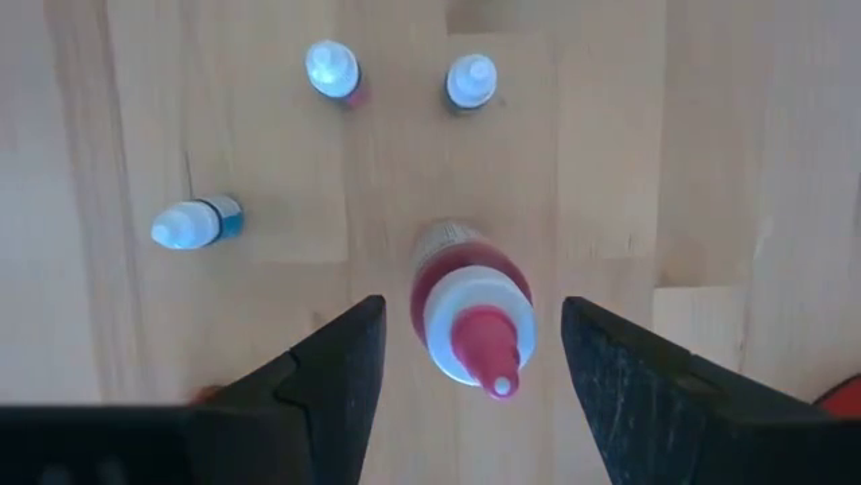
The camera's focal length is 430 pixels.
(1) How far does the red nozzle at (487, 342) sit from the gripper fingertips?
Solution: 18 mm.
